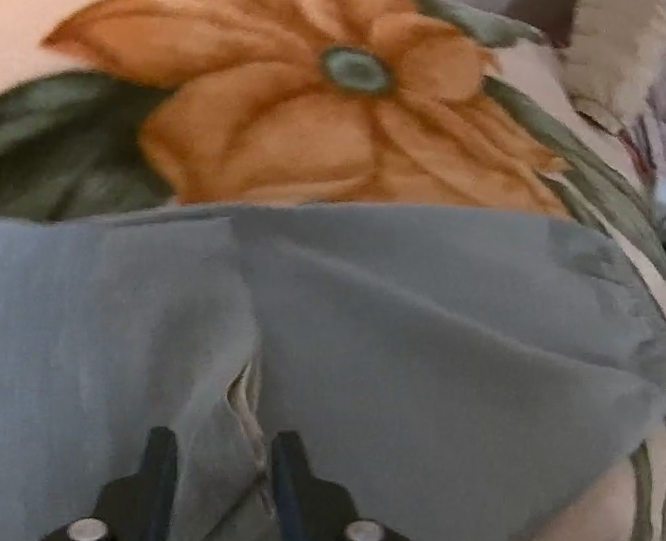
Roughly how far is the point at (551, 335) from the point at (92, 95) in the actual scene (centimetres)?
32.2 cm
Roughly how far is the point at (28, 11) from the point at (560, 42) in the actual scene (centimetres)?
86.3 cm
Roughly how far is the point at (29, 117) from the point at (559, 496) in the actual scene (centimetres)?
36.5 cm
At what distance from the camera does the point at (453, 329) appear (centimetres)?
22.4 cm
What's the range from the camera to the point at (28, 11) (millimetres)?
276 mm
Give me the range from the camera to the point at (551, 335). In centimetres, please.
25.1 cm
